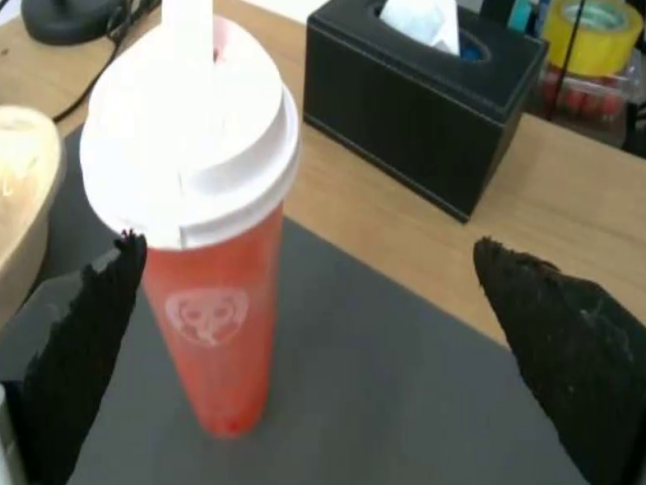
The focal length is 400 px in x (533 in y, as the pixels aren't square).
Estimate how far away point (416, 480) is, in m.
0.264
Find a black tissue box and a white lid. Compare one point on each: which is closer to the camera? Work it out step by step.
Black tissue box: at (431, 114), depth: about 35.8 cm
White lid: at (184, 193), depth: about 13.5 cm
Comparison: 13.5 < 35.8
Closer to the camera: white lid
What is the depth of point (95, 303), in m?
0.094
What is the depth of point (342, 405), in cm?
28.9
